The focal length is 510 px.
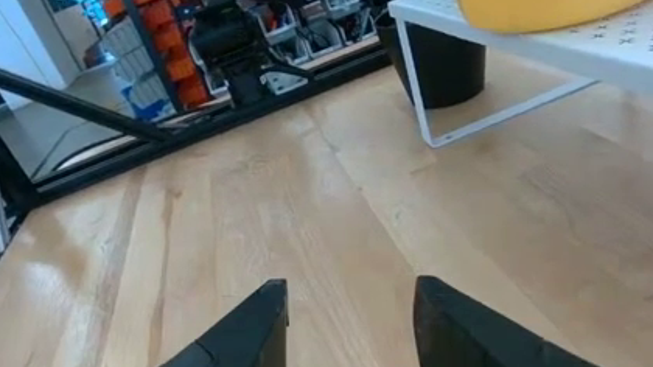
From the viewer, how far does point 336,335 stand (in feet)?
1.022

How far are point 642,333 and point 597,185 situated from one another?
136mm

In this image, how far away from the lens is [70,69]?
4554mm

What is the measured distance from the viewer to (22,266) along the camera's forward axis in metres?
0.548

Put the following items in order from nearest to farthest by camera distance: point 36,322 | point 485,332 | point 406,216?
point 485,332 < point 406,216 < point 36,322

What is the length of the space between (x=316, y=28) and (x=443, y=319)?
8.088 ft

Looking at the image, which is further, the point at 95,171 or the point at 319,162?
the point at 95,171

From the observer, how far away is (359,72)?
746 millimetres

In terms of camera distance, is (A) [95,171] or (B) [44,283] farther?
(A) [95,171]

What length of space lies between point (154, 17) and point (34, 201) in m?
2.221

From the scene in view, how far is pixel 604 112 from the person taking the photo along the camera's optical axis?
17.51 inches

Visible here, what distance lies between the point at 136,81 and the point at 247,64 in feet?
8.245

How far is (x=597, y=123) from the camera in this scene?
1.419ft

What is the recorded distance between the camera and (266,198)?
0.503 m

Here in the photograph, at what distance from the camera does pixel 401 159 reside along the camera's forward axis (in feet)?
1.597

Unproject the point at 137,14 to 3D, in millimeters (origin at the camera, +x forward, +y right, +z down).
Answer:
(2650, -1001, -889)

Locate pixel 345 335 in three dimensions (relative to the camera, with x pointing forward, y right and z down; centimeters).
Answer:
(30.9, 1.2, 9.4)

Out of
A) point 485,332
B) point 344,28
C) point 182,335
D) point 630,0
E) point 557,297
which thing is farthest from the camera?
point 344,28

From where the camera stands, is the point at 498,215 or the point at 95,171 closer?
the point at 498,215

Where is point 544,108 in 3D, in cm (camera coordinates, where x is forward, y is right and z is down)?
(48.6, 20.3, -7.0)

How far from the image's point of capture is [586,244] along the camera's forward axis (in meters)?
0.315

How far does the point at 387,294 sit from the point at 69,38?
16.242ft

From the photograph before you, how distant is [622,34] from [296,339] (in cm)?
23.8
